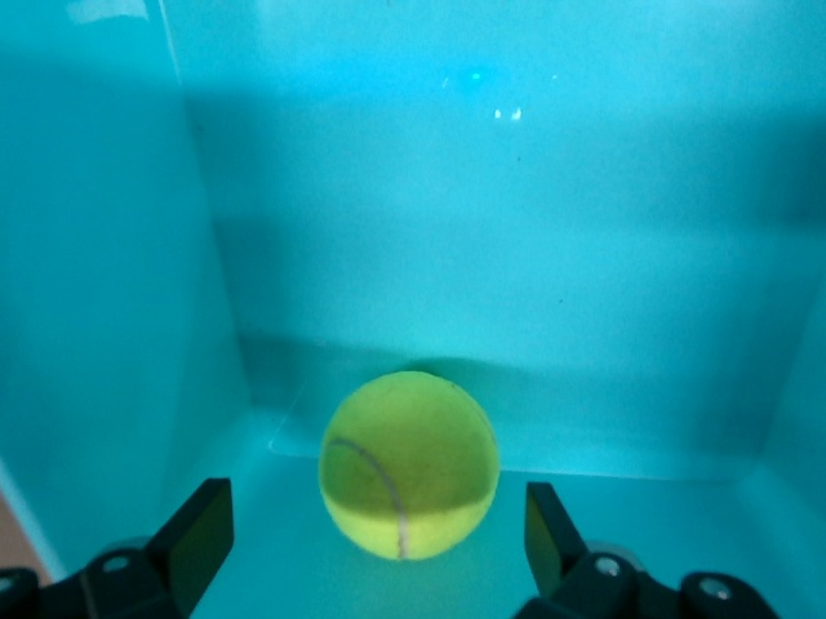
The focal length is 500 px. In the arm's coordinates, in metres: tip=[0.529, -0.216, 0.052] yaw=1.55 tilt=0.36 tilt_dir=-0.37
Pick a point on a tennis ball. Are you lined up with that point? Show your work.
Tennis ball: pixel (408, 467)
Where the gripper would land: (383, 493)
Offset right in the image ≈ 0.008 m
Offset up in the image ≈ 0.007 m
Image right, in the arm's axes = (cos(yaw), sin(yaw)) = (cos(1.55), sin(1.55)) = (0.021, 1.000)
Image up, in the arm's axes = (-sin(yaw), cos(yaw)) = (-1.000, 0.021)
Move = offset right × image right + offset up × image up = 0.008 × (0.021, 1.000) + 0.007 × (-1.000, 0.021) = (-0.007, 0.008) m
Target = tip + move = (0.529, -0.216) + (-0.007, 0.008) = (0.522, -0.208) m
Distance to move = √((-0.007)² + 0.008²) = 0.011 m
Lined up (within 0.02 m)? 0.011 < 0.02, so yes
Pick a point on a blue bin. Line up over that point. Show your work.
Blue bin: pixel (274, 205)
Where the gripper would land: (383, 493)
Offset right in the image ≈ -0.048 m
Offset up in the image ≈ 0.080 m
Image right, in the arm's axes = (cos(yaw), sin(yaw)) = (cos(1.55), sin(1.55)) = (0.021, 1.000)
Image up, in the arm's axes = (-sin(yaw), cos(yaw)) = (-1.000, 0.021)
Move = offset right × image right + offset up × image up = -0.048 × (0.021, 1.000) + 0.080 × (-1.000, 0.021) = (-0.081, -0.046) m
Target = tip + move = (0.529, -0.216) + (-0.081, -0.046) = (0.448, -0.262) m
Distance to move = √((-0.081)² + (-0.046)²) = 0.093 m
Lined up to begin with (within 0.02 m)? 0.093 ≥ 0.02, so no
